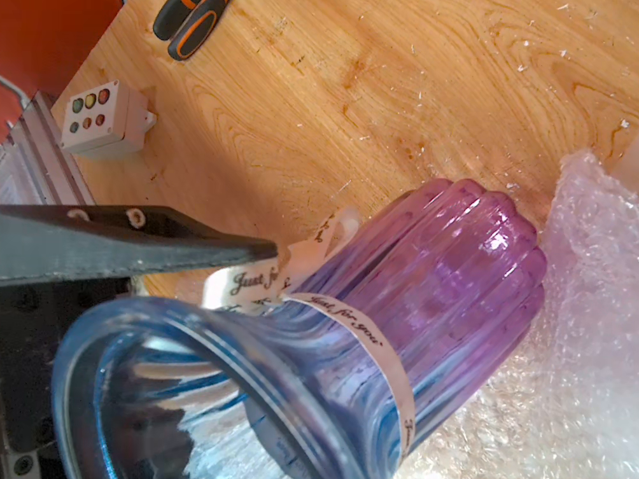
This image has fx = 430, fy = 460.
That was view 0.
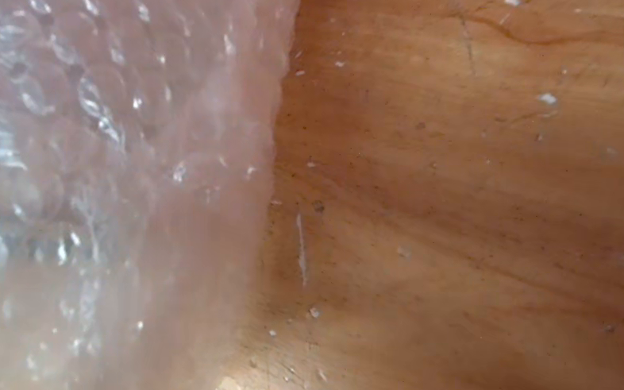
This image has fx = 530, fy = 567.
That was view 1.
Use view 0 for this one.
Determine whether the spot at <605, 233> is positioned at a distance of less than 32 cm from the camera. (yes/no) yes
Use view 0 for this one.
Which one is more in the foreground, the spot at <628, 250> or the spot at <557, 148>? the spot at <628, 250>
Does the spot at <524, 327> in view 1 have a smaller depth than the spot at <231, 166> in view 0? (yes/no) yes
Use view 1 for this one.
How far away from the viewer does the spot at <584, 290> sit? 15.6 cm
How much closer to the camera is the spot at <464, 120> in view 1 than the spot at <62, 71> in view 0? 46.7 cm
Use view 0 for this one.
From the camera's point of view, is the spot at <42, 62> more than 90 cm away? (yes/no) no
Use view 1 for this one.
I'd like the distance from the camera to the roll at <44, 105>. 8.6 cm
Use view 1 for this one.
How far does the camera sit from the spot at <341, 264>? 16.9 cm
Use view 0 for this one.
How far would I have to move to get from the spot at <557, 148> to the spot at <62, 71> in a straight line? 62.4 cm
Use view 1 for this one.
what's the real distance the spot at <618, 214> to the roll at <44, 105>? 14.0 cm
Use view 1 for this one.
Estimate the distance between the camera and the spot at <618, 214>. 15.6 cm
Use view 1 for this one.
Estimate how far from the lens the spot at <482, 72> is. 16.5 cm
